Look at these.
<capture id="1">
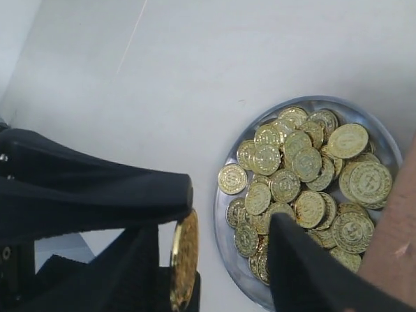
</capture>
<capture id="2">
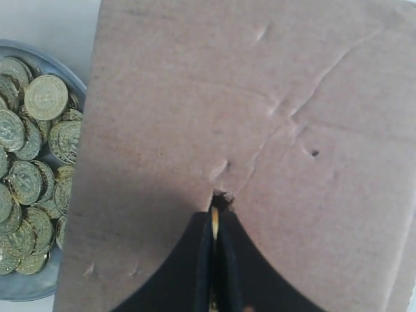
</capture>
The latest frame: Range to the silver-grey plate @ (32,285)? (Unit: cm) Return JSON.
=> {"estimate_cm": 28.3}
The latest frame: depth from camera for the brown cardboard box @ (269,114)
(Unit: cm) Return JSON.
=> {"estimate_cm": 12.7}
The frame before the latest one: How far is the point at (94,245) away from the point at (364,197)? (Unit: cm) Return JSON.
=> {"estimate_cm": 49.3}
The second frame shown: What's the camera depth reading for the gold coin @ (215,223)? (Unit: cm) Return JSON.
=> {"estimate_cm": 10.7}
